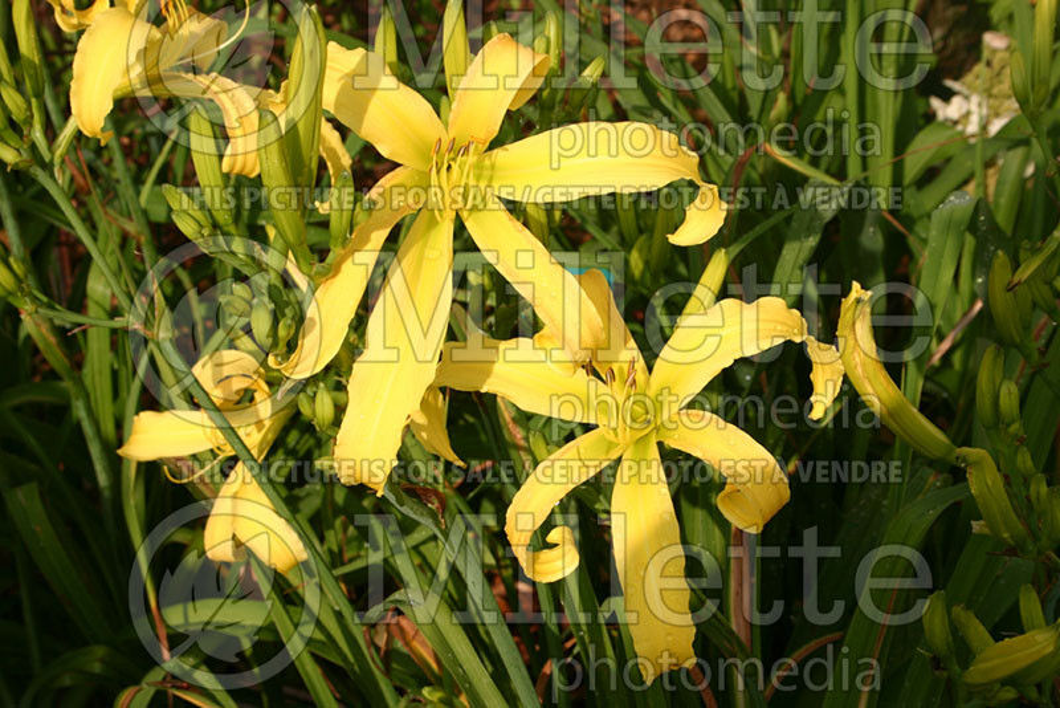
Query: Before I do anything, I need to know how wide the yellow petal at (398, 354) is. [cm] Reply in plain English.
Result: Side to side, the width of the yellow petal at (398, 354) is about 2.8 cm.
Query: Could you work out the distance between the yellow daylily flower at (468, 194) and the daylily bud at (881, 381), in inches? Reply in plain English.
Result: A straight line from the yellow daylily flower at (468, 194) to the daylily bud at (881, 381) would be 7.3 in long.
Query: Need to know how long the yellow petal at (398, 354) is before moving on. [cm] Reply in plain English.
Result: From one end to the other, the yellow petal at (398, 354) is roughly 10.6 cm.
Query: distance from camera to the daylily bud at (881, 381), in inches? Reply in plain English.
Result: The range from the camera to the daylily bud at (881, 381) is 23.7 in.
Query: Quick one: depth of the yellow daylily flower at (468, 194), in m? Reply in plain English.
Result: The z-distance from the camera to the yellow daylily flower at (468, 194) is 0.603 m.
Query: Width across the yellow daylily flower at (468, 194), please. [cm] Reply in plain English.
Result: The true width of the yellow daylily flower at (468, 194) is 18.3 cm.
